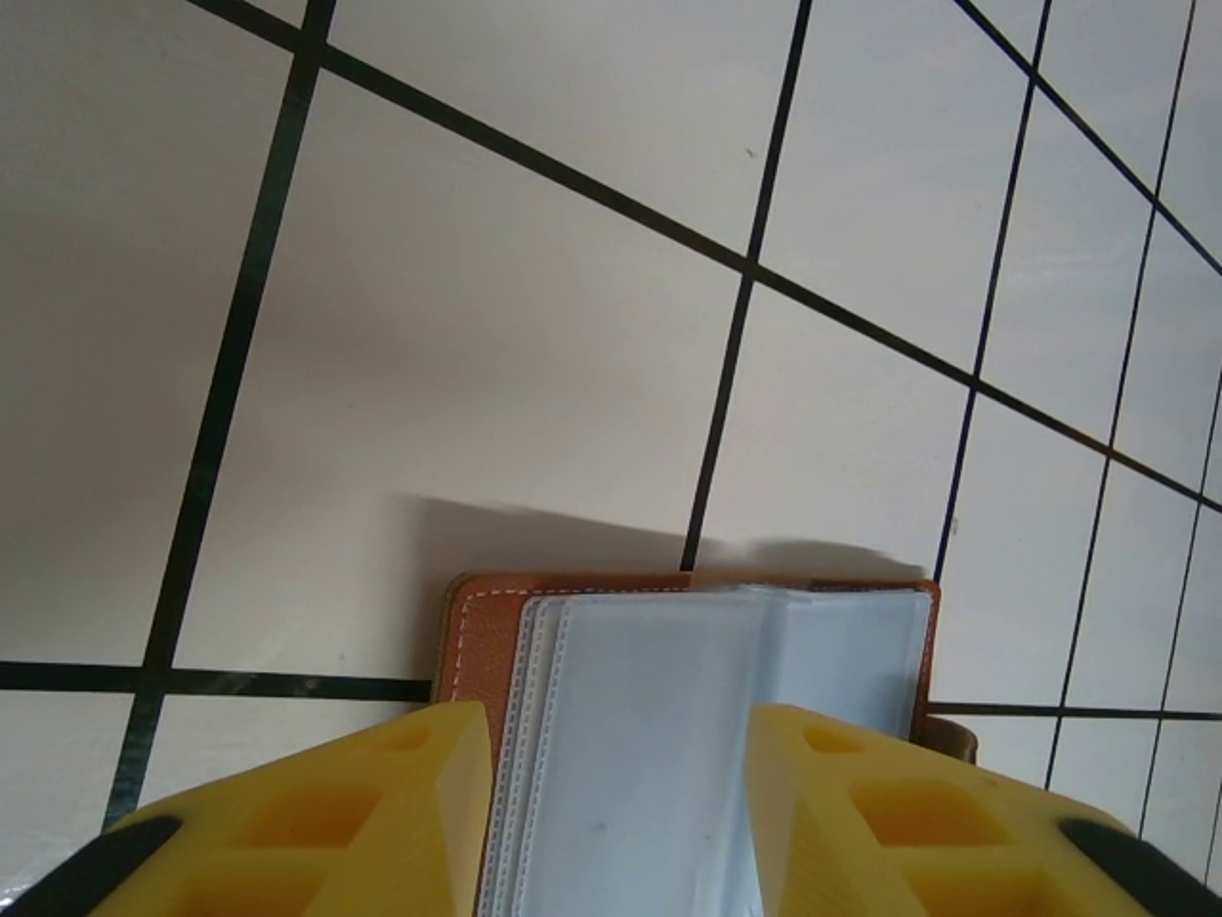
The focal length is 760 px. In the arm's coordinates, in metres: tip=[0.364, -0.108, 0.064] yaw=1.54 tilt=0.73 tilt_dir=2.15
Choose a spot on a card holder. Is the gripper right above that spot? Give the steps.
Card holder: pixel (650, 660)
Spot straight below the gripper: (462, 647)
Error right in the picture ≈ 0.044 m
Error up in the picture ≈ -0.012 m
Picture right, in the arm's axes = (cos(yaw), sin(yaw)) = (cos(1.54), sin(1.54)) = (0.031, 1.000)
Picture up, in the arm's axes = (-sin(yaw), cos(yaw)) = (-1.000, 0.031)
Move = error right * picture right + error up * picture up = 0.044 * (0.031, 1.000) + (-0.012) * (-1.000, 0.031) = (0.013, 0.044) m
New position = tip + move = (0.364, -0.108) + (0.013, 0.044) = (0.377, -0.064) m
Length of the move = sqrt(0.013^2 + 0.044^2) = 0.046 m
Lined up (within 0.02 m)? 0.046 >= 0.02, so no
